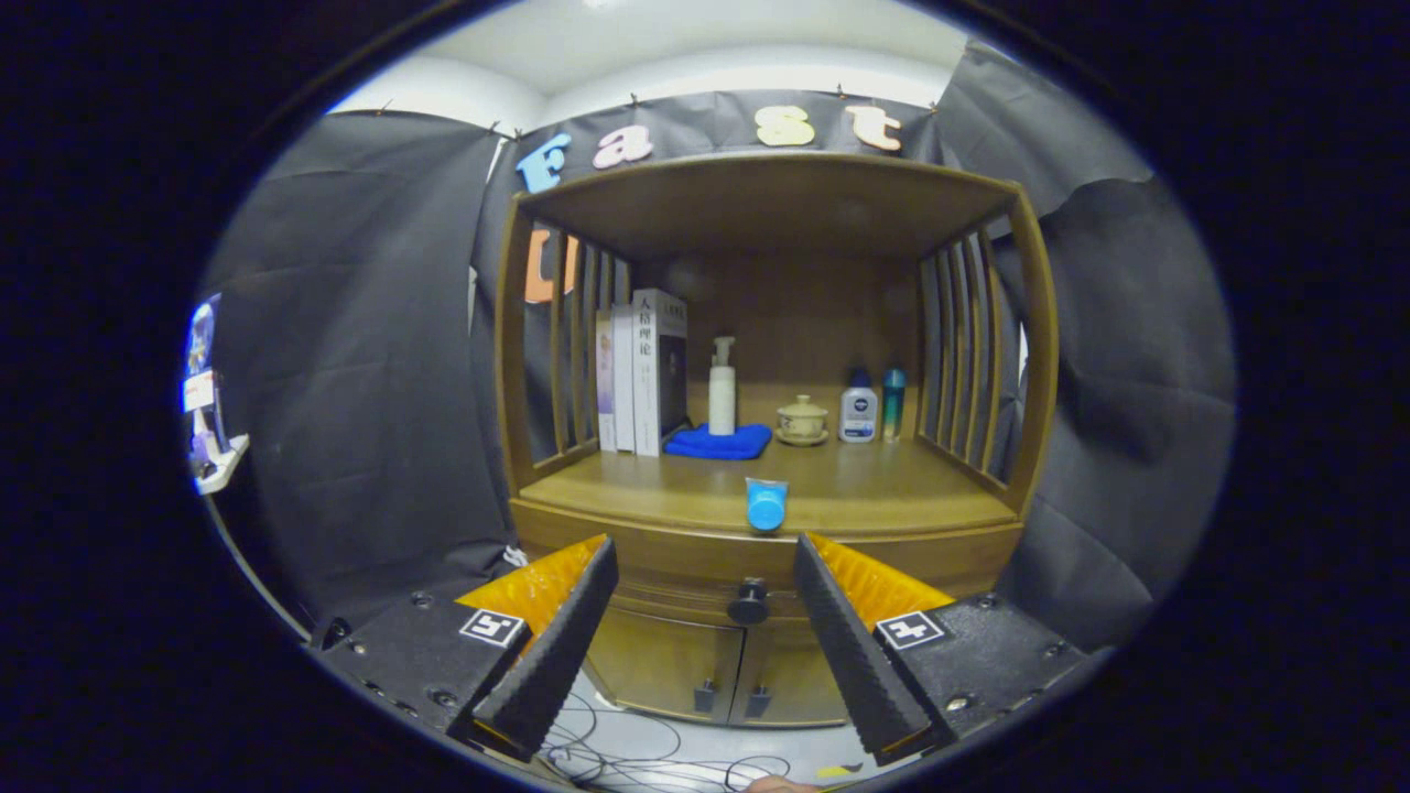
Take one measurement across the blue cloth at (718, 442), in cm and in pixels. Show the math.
True size ≈ 14.8 cm
Opposite edges: (668, 442), (768, 442)
Apparent size = 768 - 668 = 100 px
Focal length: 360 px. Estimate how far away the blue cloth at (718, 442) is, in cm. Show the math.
Distance from the camera = focal length × true size / apparent size = 360 × 14.8 / 100 = 53.3 cm
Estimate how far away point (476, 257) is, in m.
0.892
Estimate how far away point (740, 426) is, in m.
0.628
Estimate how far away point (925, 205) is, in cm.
29.3
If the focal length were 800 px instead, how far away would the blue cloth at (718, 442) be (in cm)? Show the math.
Distance from the camera = focal length × true size / apparent size = 800 × 14.8 / 100 = 118.4 cm
